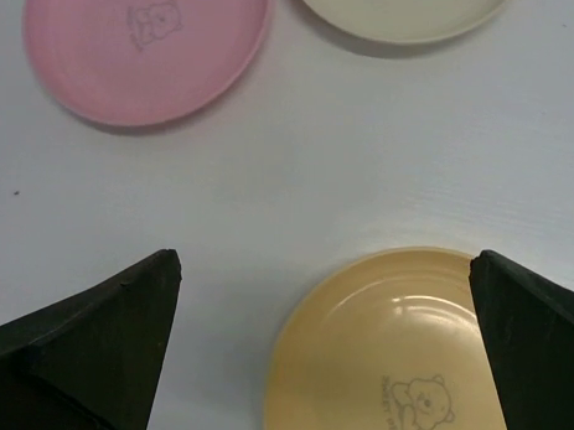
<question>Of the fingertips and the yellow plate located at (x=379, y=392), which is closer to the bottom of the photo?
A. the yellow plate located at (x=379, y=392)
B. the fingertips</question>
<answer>A.</answer>
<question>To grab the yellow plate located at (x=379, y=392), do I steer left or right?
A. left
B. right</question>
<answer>B.</answer>
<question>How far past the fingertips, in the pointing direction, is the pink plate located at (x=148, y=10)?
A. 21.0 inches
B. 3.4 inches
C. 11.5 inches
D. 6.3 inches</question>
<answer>C.</answer>
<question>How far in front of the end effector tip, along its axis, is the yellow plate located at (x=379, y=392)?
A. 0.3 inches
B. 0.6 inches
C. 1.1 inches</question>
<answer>C.</answer>
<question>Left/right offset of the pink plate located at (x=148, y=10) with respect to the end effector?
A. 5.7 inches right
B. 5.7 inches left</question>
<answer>B.</answer>
